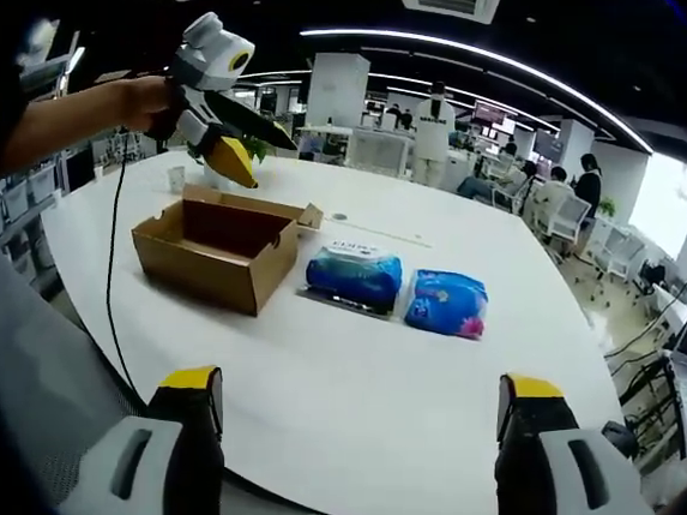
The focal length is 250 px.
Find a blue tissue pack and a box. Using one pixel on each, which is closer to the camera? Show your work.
Blue tissue pack: pixel (356, 273), depth ≈ 38.1 cm
Box: pixel (221, 247), depth ≈ 46.8 cm
Compare the depths: 38.1 < 46.8
Closer: blue tissue pack
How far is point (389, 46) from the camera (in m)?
3.832
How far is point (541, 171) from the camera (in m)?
2.763
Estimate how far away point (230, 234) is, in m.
0.457
